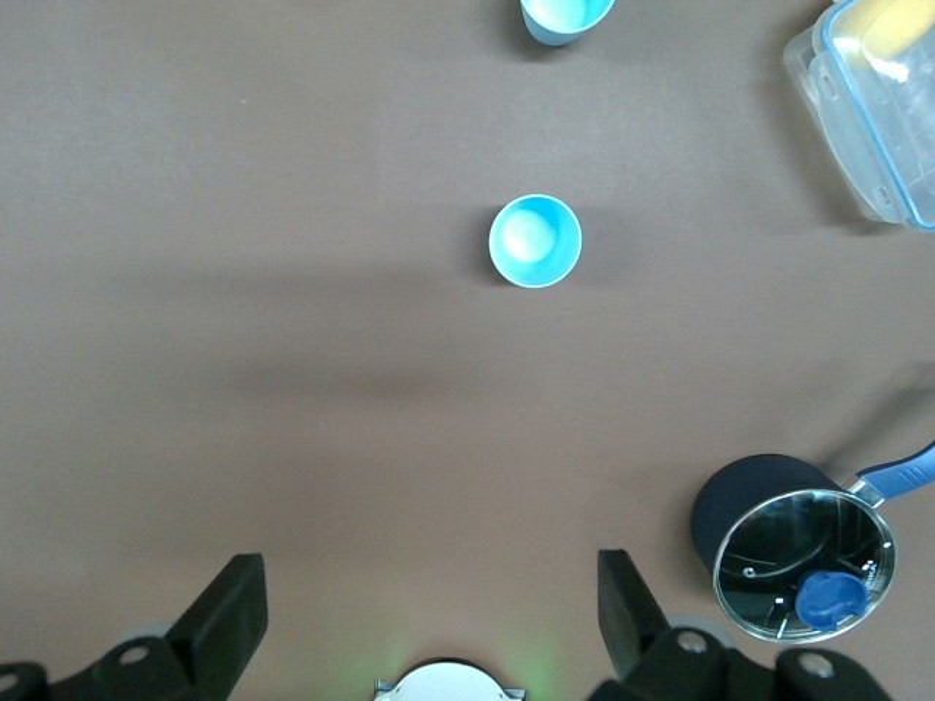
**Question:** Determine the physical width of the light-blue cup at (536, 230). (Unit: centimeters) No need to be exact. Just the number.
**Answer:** 8

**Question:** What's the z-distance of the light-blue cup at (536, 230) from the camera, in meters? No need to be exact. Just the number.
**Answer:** 0.53

